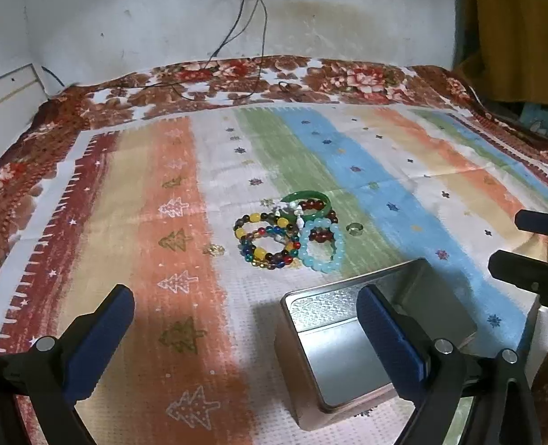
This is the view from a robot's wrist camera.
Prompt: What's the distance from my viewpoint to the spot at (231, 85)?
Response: about 86 cm

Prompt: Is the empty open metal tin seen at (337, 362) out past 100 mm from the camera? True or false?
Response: true

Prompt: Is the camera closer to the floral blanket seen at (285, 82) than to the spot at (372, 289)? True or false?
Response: false

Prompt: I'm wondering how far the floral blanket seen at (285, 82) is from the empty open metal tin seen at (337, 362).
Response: about 93 cm

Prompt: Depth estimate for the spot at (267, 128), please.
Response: about 61 cm

